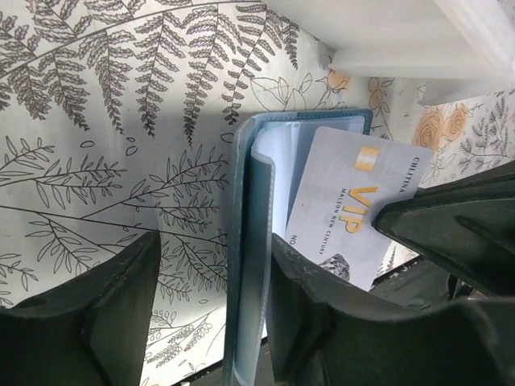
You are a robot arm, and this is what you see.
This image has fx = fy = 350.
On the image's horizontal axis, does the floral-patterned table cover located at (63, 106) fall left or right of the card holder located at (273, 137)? left
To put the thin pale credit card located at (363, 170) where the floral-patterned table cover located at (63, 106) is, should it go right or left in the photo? left
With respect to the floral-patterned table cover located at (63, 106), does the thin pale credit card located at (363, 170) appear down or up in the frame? down
